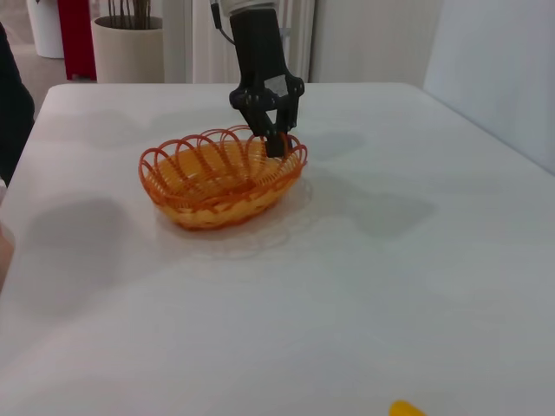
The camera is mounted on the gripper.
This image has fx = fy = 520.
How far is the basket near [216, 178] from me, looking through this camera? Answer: 53.5 cm.
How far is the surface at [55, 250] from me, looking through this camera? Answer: 41.0 cm.
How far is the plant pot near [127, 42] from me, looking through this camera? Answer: 214.2 cm.
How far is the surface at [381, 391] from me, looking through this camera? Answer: 30.4 cm.
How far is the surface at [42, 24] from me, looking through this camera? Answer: 267.7 cm.
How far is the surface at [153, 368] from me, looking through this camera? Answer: 31.0 cm.
